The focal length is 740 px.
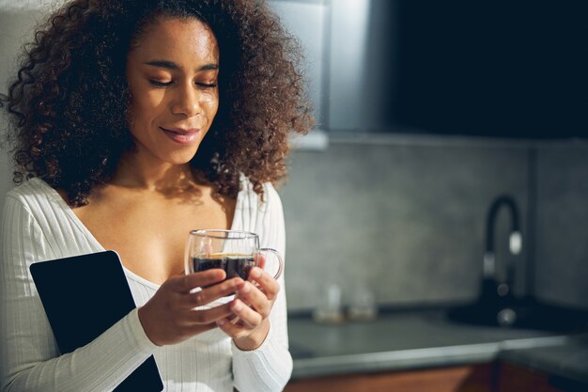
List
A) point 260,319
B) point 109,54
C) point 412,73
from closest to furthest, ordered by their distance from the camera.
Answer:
point 260,319 → point 109,54 → point 412,73

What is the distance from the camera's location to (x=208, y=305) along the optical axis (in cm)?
106

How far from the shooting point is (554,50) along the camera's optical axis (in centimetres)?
245

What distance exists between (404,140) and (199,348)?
143 cm

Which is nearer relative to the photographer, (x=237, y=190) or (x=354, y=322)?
(x=237, y=190)

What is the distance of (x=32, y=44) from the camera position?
131 cm

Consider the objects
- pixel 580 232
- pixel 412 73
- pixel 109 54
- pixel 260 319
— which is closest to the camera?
pixel 260 319

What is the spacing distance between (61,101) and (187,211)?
0.99 feet

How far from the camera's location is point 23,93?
1309 millimetres

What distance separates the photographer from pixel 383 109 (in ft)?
7.45

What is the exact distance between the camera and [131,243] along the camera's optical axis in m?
1.30

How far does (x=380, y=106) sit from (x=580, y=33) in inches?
28.7

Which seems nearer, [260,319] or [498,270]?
[260,319]

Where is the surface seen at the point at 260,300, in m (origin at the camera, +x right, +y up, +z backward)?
(-0.05, -0.15, -1.05)

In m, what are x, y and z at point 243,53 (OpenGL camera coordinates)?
(-0.09, 0.27, -1.37)

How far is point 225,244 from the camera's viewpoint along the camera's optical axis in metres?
1.06

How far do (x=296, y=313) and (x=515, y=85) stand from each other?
1077mm

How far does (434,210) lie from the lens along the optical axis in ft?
9.31

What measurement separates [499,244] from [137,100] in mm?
2058

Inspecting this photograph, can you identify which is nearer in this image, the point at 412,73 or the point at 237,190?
the point at 237,190

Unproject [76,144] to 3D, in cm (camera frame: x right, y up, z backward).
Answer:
(-38, 9, -127)

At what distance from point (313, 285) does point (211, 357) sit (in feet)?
4.33

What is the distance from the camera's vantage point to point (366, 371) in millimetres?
2096
